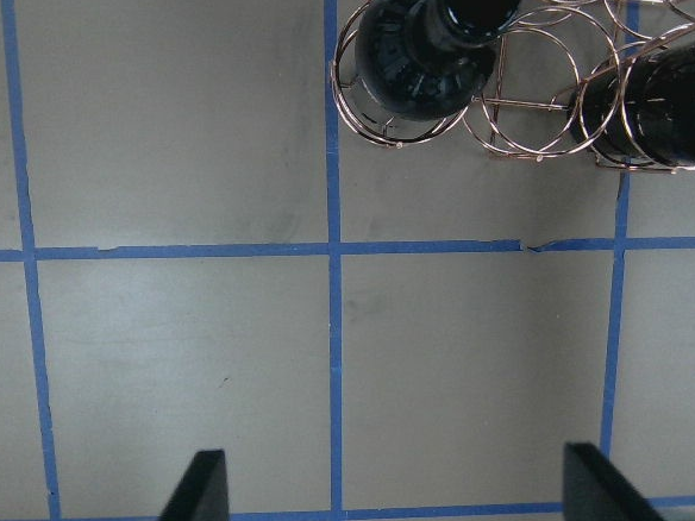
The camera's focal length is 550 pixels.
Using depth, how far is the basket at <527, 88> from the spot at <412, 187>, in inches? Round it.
5
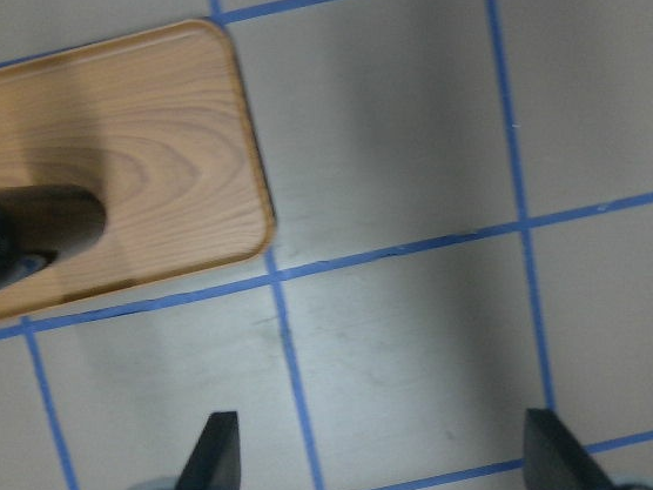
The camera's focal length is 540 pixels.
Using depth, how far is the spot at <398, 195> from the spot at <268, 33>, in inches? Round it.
8
